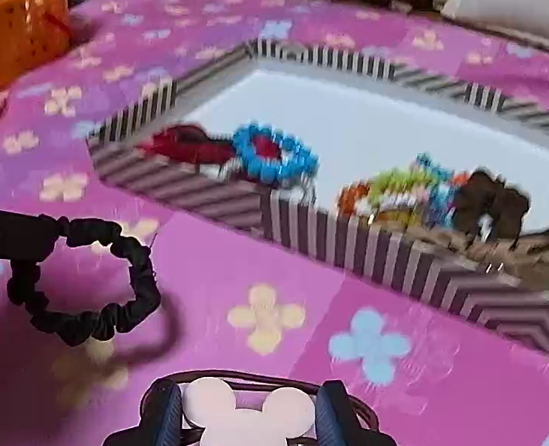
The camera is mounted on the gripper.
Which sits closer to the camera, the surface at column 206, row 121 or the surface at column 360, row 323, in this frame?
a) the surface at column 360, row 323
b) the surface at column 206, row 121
a

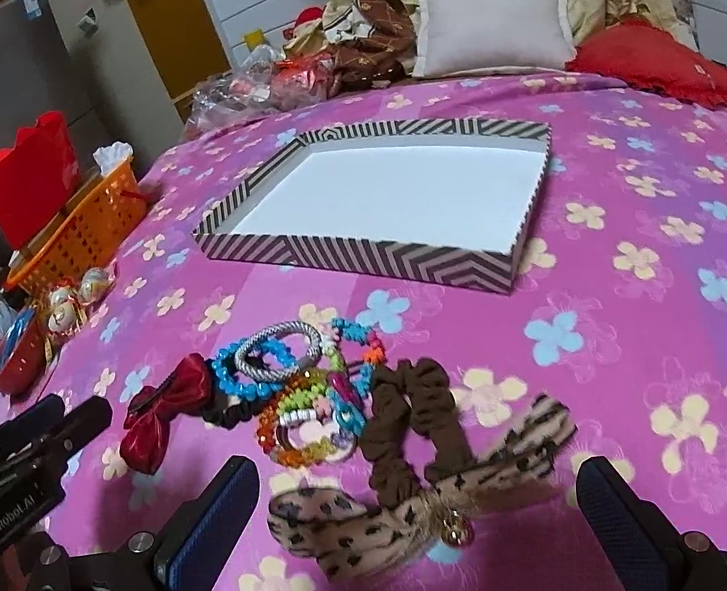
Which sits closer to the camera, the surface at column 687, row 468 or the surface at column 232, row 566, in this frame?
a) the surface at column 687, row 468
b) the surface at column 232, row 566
a

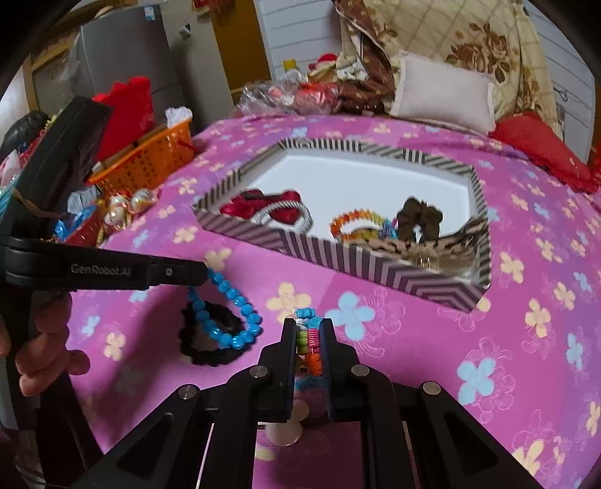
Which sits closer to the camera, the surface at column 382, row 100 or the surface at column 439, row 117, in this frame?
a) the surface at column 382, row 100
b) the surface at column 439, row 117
b

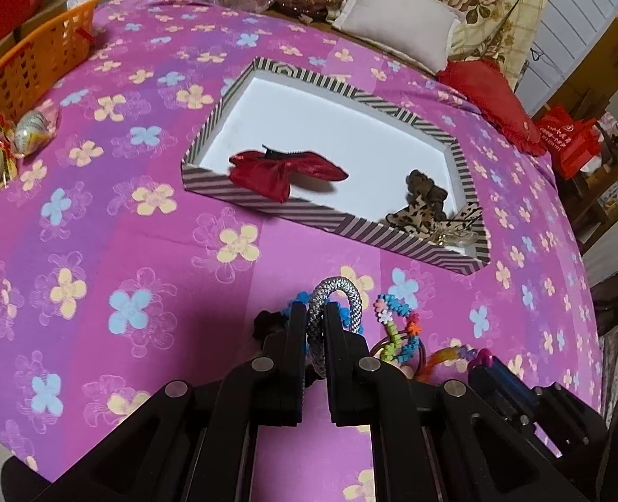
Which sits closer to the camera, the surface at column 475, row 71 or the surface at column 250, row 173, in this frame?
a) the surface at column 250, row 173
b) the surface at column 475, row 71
a

